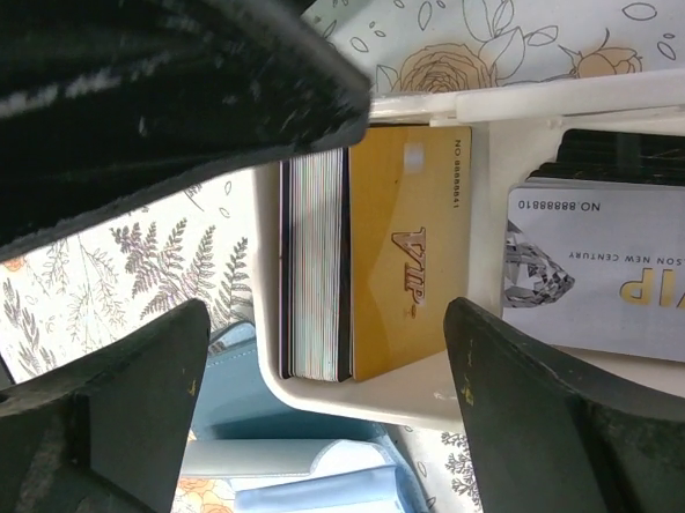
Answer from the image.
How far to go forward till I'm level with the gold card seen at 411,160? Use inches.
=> approximately 1.9 inches
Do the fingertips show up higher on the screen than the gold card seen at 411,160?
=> no
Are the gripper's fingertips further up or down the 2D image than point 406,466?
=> up
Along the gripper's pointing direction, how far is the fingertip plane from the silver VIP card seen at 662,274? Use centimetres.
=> approximately 1.1 centimetres
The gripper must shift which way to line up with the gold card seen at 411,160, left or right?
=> right
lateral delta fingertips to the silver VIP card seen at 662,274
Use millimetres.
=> 105 millimetres to the right
